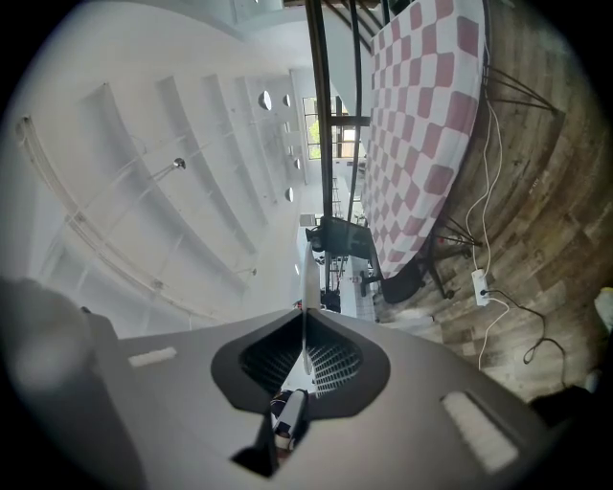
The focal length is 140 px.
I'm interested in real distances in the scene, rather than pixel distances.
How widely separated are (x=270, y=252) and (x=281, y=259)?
1.779 ft

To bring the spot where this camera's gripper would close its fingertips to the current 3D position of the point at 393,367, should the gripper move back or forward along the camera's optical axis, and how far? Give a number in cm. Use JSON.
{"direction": "back", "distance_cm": 5.6}

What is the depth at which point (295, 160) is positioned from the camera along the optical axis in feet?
21.00

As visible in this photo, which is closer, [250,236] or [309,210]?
[250,236]

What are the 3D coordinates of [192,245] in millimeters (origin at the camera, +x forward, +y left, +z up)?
(2701, 2532, -73)

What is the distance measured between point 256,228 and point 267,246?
88.3 centimetres

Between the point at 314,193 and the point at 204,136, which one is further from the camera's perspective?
the point at 314,193

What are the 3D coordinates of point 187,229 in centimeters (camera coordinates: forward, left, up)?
(257.5, 256.0, 27.6)

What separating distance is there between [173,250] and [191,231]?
58.1 cm

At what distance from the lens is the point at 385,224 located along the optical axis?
666mm

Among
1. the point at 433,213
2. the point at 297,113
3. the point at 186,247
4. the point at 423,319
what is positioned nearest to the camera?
the point at 433,213

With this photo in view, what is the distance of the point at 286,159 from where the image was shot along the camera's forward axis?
6.26m

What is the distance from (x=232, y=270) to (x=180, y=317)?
2.15 metres

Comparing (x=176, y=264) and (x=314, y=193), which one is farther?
(x=314, y=193)

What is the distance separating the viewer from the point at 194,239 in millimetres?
2843

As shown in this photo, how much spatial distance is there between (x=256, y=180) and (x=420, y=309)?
5.95 m

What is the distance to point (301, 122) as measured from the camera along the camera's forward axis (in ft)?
17.37

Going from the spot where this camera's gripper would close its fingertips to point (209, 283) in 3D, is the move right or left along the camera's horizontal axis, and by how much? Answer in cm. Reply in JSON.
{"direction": "left", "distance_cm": 241.4}

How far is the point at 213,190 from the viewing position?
11.328ft

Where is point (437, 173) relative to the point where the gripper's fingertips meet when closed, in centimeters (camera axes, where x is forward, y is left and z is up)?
(19.0, -35.9, 24.0)

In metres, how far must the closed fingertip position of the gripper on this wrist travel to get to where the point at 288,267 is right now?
5.27

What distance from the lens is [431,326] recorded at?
3.754ft

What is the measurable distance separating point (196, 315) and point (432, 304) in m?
3.92

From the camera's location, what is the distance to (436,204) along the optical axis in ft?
1.20

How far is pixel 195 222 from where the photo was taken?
9.344ft

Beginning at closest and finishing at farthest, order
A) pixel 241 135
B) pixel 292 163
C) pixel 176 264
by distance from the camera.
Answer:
1. pixel 176 264
2. pixel 241 135
3. pixel 292 163

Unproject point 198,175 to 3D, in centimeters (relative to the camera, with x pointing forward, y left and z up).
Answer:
(292.3, 269.4, 164.8)
